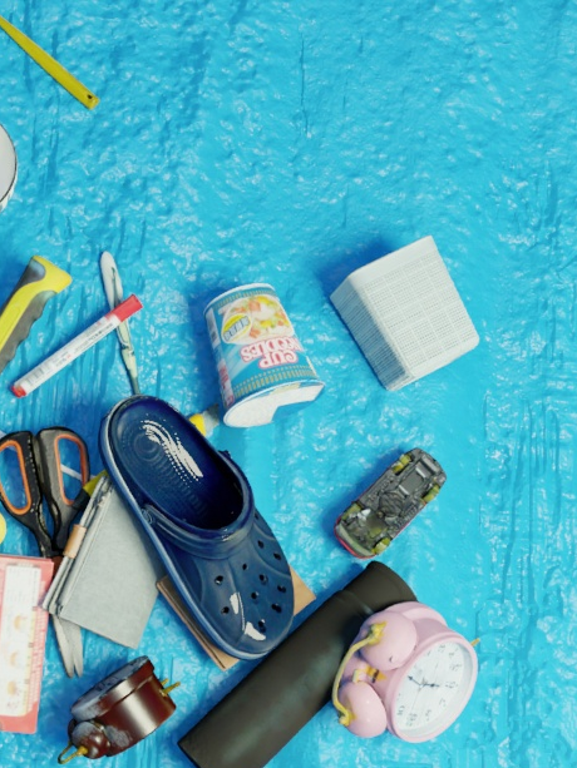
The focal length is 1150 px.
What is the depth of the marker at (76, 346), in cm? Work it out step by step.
Opposite edges: (13, 394), (139, 300)
Actual size parallel to the image plane ≈ 14.6 cm
Apparent size = √((139 − 13)² + (394 − 300)²) = 157 px
Distance = focal length × actual size / apparent size = 1150 × 14.6 / 157 = 106.9 cm
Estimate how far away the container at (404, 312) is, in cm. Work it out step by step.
Opposite edges: (376, 259), (433, 372)
Actual size parallel to the image plane ≈ 11.8 cm
Apparent size = √((433 − 376)² + (372 − 259)²) = 127 px
Distance = focal length × actual size / apparent size = 1150 × 11.8 / 127 = 106.9 cm
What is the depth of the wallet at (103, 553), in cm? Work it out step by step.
Opposite edges: (105, 471), (50, 612)
Actual size parallel to the image plane ≈ 13.5 cm
Apparent size = √((105 − 50)² + (612 − 471)²) = 151 px
Distance = focal length × actual size / apparent size = 1150 × 13.5 / 151 = 102.8 cm
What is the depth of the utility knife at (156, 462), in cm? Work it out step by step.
Opposite edges: (118, 403), (216, 527)
Actual size parallel to the image plane ≈ 14.4 cm
Apparent size = √((216 − 118)² + (527 − 403)²) = 158 px
Distance = focal length × actual size / apparent size = 1150 × 14.4 / 158 = 104.8 cm
